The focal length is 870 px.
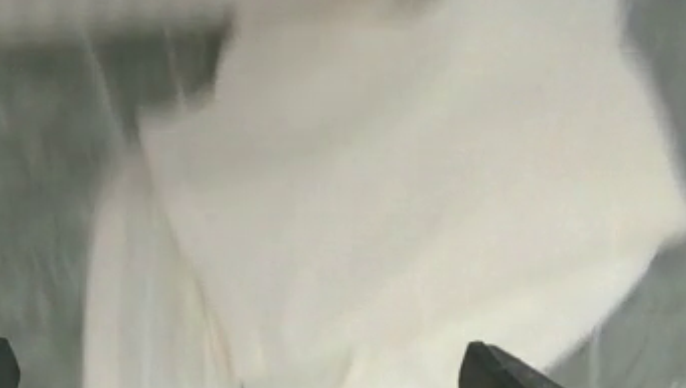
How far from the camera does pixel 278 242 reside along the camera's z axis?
395mm

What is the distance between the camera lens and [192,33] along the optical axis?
399 millimetres

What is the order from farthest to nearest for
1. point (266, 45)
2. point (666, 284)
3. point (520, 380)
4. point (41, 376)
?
point (666, 284) → point (266, 45) → point (41, 376) → point (520, 380)

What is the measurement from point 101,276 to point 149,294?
0.022 meters

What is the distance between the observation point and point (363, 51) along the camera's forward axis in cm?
43.0

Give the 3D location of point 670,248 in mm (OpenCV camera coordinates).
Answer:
(175, 30, 483)

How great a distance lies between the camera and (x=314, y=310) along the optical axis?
0.395 meters

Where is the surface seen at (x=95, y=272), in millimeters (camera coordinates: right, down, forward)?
(-105, 33, 359)

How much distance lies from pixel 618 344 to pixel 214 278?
8.53 inches

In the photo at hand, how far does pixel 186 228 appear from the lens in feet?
1.244

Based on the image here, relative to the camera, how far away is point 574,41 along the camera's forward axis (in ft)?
1.583

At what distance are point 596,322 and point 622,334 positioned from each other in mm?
17

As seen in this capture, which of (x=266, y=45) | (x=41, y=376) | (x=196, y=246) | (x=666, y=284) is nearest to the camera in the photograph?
(x=41, y=376)

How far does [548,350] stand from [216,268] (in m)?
0.174

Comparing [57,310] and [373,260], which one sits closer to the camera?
[57,310]

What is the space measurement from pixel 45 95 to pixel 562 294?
10.60 inches

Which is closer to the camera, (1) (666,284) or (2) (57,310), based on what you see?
(2) (57,310)

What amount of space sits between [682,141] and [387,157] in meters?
0.183

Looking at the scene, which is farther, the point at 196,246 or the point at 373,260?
the point at 373,260

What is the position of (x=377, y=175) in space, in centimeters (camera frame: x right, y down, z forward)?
(1.5, -0.8, 42.1)

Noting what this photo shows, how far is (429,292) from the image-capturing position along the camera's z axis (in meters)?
0.420

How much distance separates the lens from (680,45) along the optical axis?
1.690 feet

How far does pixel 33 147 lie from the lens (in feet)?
1.181
